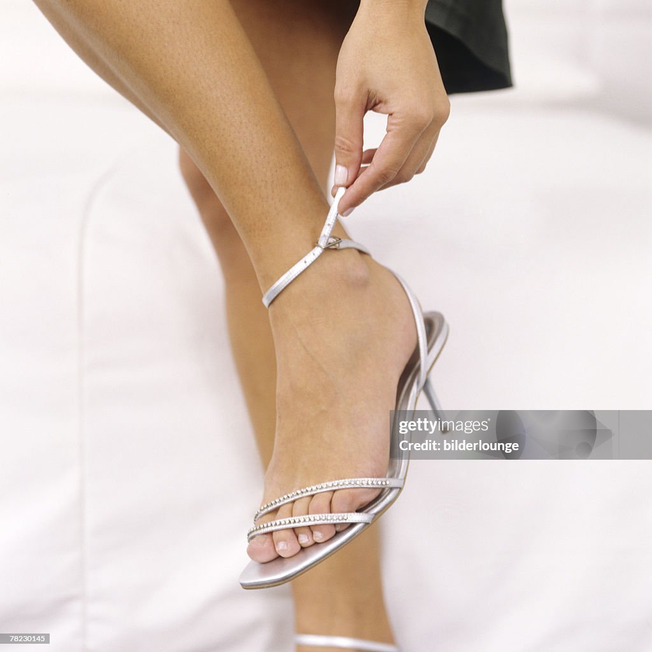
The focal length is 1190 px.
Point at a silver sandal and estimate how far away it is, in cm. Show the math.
Pixel: (396, 465)
Edges: (292, 579), (393, 272)
Size in the image = sqrt((393 - 292)**2 + (579 - 272)**2) = 323 px
Real size ~ 20.4 cm
Depth = focal length * real size / size in the image = 1190 * 20.4 / 323 = 75.2 cm
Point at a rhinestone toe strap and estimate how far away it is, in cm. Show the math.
Pixel: (330, 487)
Edges: (256, 512), (402, 481)
Size in the image = sqrt((402 - 256)**2 + (512 - 481)**2) = 149 px
Real size ~ 9.4 cm
Depth = focal length * real size / size in the image = 1190 * 9.4 / 149 = 75.1 cm
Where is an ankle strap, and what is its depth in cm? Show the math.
Pixel: (315, 252)
Edges: (264, 304), (345, 188)
Size in the image = sqrt((345 - 264)**2 + (304 - 188)**2) = 141 px
Real size ~ 8.9 cm
Depth = focal length * real size / size in the image = 1190 * 8.9 / 141 = 75.1 cm
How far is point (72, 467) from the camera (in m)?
0.910
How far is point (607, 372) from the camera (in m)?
0.950
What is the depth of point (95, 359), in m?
0.979
